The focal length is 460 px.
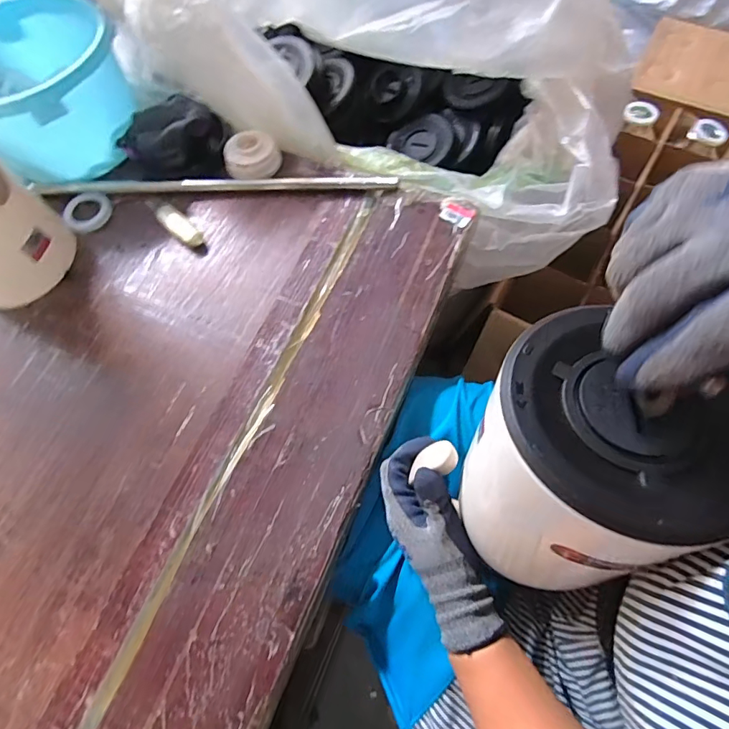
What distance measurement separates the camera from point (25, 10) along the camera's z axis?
0.596 m

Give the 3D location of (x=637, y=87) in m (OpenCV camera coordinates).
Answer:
(0.518, -0.526, 0.871)

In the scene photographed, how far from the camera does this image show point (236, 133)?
589mm

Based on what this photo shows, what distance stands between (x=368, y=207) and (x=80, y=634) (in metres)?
0.519

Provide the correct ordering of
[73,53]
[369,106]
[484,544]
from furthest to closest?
[369,106] > [73,53] > [484,544]

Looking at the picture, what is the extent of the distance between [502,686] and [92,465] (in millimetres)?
407

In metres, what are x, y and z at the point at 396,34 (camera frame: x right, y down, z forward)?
(0.040, -0.417, 0.580)

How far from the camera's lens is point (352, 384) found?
1.527ft

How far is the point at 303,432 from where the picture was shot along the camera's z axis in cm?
44.8

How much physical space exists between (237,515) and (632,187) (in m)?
0.825

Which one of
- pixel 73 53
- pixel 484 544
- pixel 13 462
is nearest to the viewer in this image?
pixel 484 544

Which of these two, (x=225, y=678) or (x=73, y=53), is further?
(x=73, y=53)

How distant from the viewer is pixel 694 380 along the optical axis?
186 mm

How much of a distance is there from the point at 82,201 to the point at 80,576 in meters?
0.450

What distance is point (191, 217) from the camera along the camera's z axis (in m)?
0.569

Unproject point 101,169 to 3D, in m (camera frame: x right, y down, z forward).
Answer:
(-0.337, -0.249, 0.587)

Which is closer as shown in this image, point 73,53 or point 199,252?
point 199,252

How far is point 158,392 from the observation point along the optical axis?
1.566 feet

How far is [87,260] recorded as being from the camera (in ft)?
1.841

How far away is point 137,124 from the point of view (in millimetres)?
573

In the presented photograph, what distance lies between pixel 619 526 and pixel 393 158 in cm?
55.4

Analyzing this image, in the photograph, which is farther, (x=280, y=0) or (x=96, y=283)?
(x=280, y=0)

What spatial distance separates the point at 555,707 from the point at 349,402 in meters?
0.287
